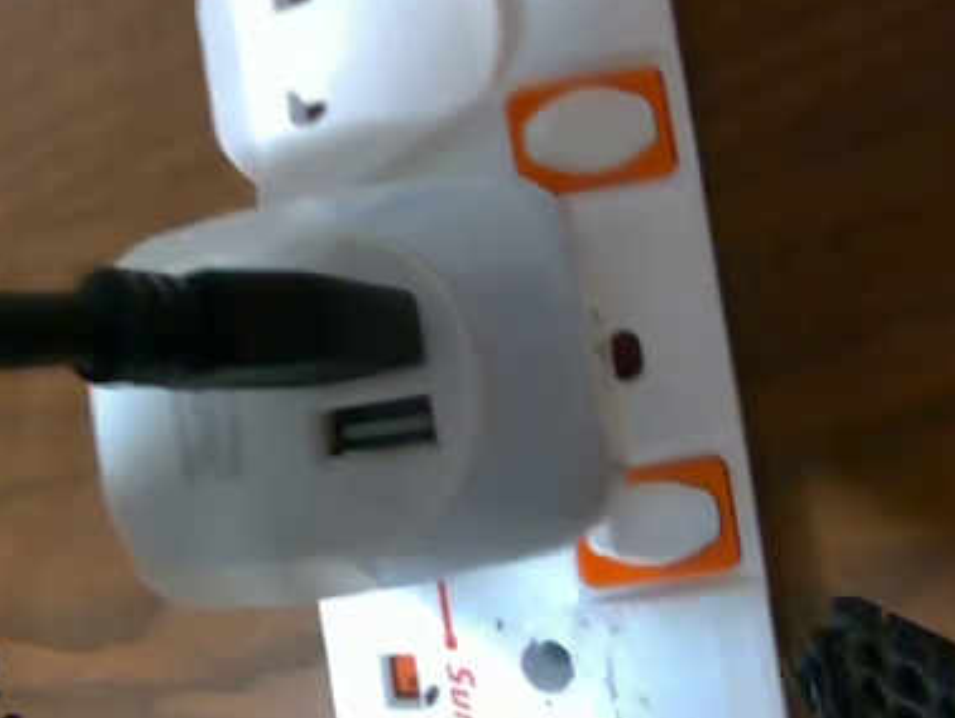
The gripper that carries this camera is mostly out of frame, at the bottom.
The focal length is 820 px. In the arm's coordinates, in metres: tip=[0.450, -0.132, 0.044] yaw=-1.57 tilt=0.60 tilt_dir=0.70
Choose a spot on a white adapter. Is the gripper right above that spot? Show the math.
White adapter: pixel (354, 418)
Where the gripper would land: (448, 639)
Gap right in the picture ≈ 0.001 m
Gap up in the picture ≈ 0.033 m
Picture right, in the arm's axes = (cos(yaw), sin(yaw)) = (cos(-1.57), sin(-1.57)) = (0.001, -1.000)
Picture up, in the arm's axes = (-sin(yaw), cos(yaw)) = (1.000, 0.001)
Move = gap right × picture right + gap up × picture up = 0.001 × (0.001, -1.000) + 0.033 × (1.000, 0.001) = (0.033, -0.001) m
Goal = tip + move = (0.450, -0.132) + (0.033, -0.001) = (0.483, -0.133) m
Length of the move = √(0.033² + (-0.001)²) = 0.033 m
Lined up (within 0.02 m)? 0.033 ≥ 0.02, so no
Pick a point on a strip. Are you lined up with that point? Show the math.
Strip: pixel (582, 706)
Where the gripper would land: (448, 639)
Gap right in the picture ≈ 0.019 m
Gap up in the picture ≈ -0.008 m
Picture right, in the arm's axes = (cos(yaw), sin(yaw)) = (cos(-1.57), sin(-1.57)) = (0.001, -1.000)
Picture up, in the arm's axes = (-sin(yaw), cos(yaw)) = (1.000, 0.001)
Move = gap right × picture right + gap up × picture up = 0.019 × (0.001, -1.000) + (-0.008) × (1.000, 0.001) = (-0.008, -0.019) m
Goal = tip + move = (0.450, -0.132) + (-0.008, -0.019) = (0.442, -0.151) m
Length of the move = √((-0.008)² + (-0.019)²) = 0.021 m
Lined up (within 0.02 m)? 0.021 ≥ 0.02, so no
